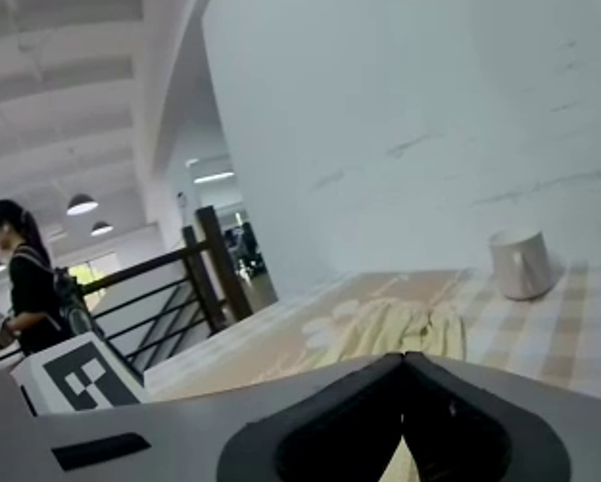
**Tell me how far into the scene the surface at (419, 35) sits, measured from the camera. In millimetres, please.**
Approximately 442 millimetres.

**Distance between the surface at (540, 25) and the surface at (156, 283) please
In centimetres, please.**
Approximately 337 centimetres.

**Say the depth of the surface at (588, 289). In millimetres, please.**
Approximately 259 millimetres.

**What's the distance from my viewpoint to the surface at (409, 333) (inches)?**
Approximately 16 inches.

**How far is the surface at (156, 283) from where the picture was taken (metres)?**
Approximately 3.01 metres.

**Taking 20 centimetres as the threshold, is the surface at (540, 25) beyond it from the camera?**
Yes.

